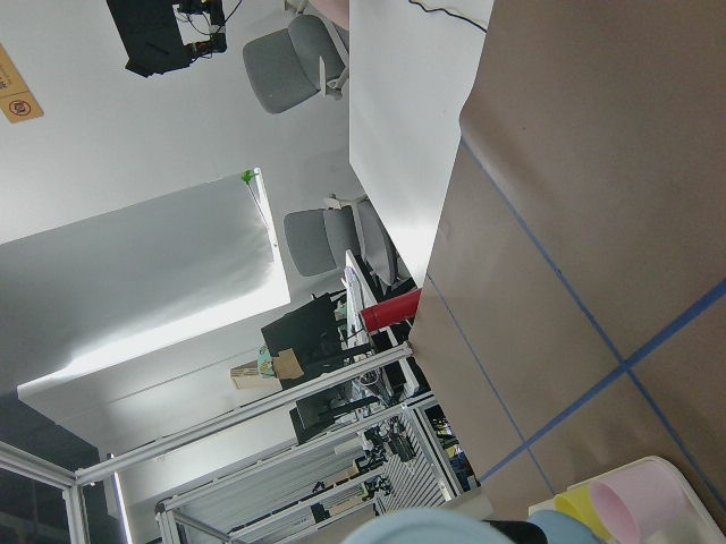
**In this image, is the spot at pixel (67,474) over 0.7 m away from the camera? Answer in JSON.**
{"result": true}

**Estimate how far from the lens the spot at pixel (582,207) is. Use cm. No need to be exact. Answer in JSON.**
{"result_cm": 59}

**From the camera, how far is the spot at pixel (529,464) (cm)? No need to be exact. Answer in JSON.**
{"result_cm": 98}

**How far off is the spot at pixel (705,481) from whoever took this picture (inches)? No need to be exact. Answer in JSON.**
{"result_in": 22}

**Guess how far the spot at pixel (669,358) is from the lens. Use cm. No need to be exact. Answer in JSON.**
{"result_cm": 54}

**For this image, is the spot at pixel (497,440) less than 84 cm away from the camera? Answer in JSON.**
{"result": false}

